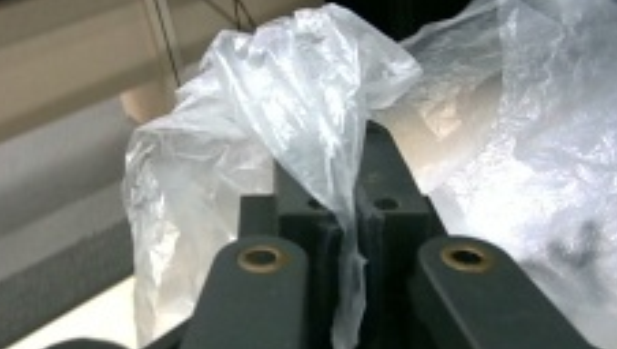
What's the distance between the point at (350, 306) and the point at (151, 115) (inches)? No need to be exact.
Roughly 78 in.
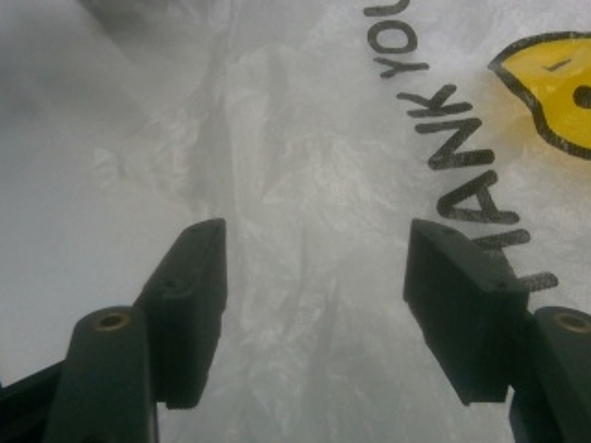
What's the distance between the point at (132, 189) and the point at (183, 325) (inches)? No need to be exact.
Roughly 6 in.
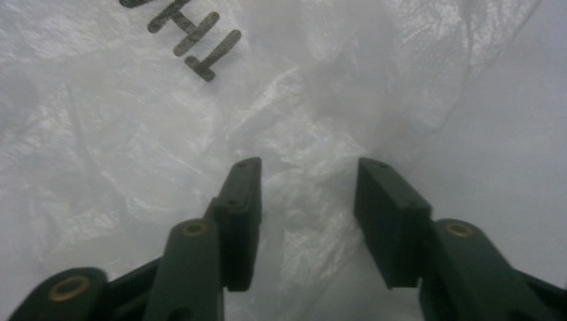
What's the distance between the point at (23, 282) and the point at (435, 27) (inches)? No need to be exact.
Roughly 8 in.
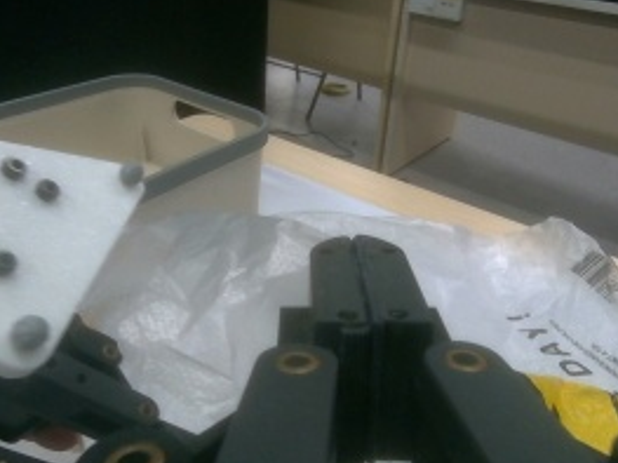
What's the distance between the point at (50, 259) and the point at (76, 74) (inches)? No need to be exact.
Roughly 24 in.
